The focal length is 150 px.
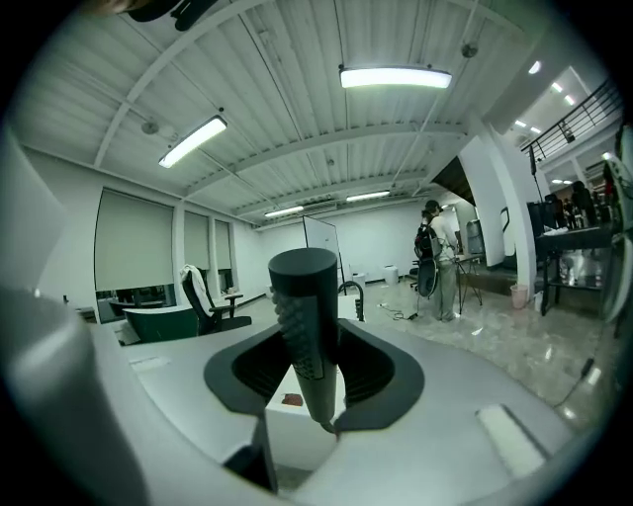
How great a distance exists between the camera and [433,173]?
303.4 cm

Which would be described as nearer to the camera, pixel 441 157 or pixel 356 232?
pixel 441 157

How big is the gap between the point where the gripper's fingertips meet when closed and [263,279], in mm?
5764

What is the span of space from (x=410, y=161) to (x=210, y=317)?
15.341 feet

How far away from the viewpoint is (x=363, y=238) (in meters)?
4.94

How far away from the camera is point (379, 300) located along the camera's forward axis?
120.15 inches

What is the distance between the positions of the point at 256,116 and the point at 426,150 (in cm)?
329.4

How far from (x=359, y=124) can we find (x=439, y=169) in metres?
2.46

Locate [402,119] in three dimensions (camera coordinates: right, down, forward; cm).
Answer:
(130.1, -201.5, 172.3)

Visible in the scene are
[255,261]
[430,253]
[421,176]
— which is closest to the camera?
[430,253]

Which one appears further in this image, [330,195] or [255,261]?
[255,261]

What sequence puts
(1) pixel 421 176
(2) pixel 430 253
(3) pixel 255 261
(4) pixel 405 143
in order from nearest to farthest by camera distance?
1. (2) pixel 430 253
2. (4) pixel 405 143
3. (1) pixel 421 176
4. (3) pixel 255 261

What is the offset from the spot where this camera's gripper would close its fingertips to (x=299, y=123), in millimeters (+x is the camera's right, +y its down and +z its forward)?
(-262, -1830, 1652)

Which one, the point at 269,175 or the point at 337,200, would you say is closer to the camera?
the point at 269,175

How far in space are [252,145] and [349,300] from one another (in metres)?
2.64

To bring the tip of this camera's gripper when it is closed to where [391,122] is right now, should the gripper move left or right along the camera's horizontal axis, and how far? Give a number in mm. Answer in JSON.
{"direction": "right", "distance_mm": 1145}

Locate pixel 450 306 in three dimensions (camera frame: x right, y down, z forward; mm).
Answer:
(1734, 767, 1526)

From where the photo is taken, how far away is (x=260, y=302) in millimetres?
4412

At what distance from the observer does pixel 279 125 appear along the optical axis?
5.693 feet

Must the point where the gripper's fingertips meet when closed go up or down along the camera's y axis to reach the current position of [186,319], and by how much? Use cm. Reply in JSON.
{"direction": "down", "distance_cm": 116.7}

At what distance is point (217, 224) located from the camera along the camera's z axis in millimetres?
3936

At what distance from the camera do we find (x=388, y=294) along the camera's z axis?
11.184 feet

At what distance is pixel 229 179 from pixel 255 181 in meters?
0.56

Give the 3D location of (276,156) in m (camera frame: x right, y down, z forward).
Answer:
(-0.671, -1.478, 2.155)

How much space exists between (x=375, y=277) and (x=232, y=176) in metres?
4.81

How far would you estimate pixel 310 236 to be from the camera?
7.255 ft

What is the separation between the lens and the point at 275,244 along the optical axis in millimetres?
5259
